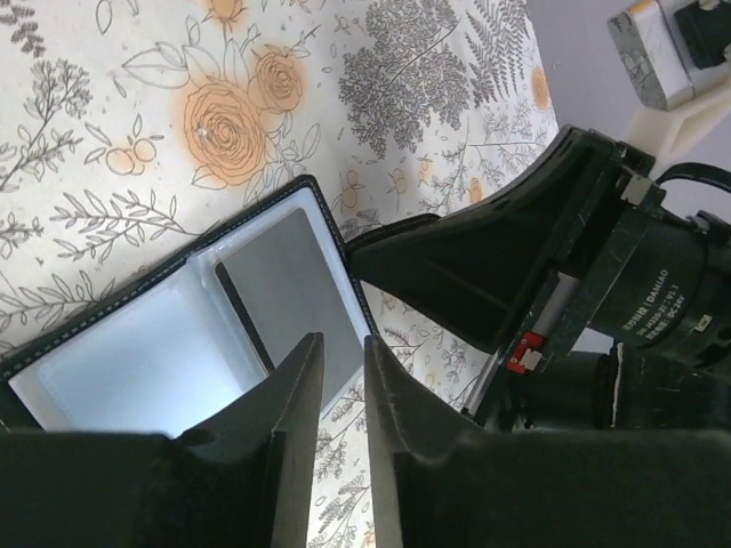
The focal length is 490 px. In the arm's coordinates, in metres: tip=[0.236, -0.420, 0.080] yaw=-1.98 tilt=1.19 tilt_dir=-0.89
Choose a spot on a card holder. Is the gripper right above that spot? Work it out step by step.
Card holder: pixel (258, 244)
Where the gripper would land: (215, 336)
Error right in the picture ≈ 0.013 m
Error up in the picture ≈ 0.037 m
Picture right, in the arm's axes = (cos(yaw), sin(yaw)) = (cos(-1.98), sin(-1.98)) = (-0.398, -0.917)
Picture up, in the arm's axes = (-sin(yaw), cos(yaw)) = (0.917, -0.398)
Move = error right × picture right + error up × picture up = 0.013 × (-0.398, -0.917) + 0.037 × (0.917, -0.398) = (0.029, -0.027) m
Target = tip + move = (0.236, -0.420) + (0.029, -0.027) = (0.265, -0.447) m
Distance to move = √(0.029² + (-0.027)²) = 0.040 m
Lined up (within 0.02 m)? 0.040 ≥ 0.02, so no
